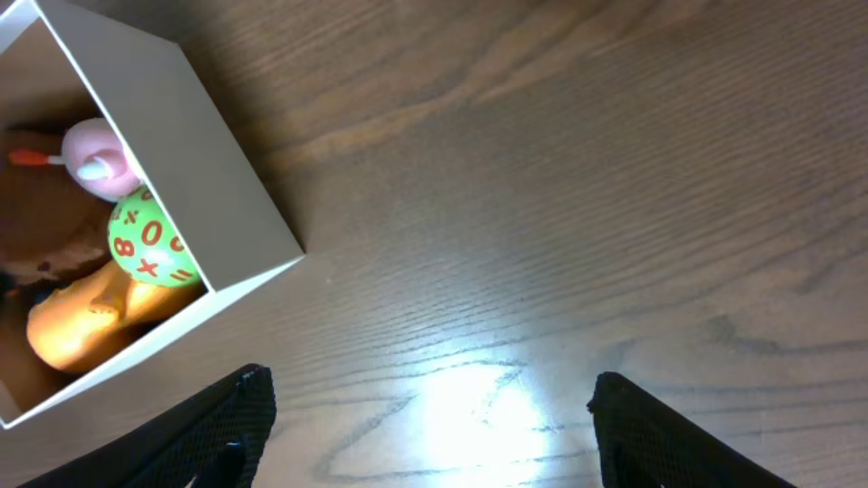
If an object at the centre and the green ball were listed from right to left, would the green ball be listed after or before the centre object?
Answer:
after
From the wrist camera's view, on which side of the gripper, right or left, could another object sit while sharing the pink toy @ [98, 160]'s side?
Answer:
left
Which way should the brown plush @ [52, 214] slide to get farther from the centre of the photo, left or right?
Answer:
left
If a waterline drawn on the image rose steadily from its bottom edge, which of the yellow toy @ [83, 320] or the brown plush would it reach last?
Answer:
the brown plush
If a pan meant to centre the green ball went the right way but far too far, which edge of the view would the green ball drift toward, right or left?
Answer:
right
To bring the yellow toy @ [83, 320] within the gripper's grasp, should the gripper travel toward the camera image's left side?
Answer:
yes
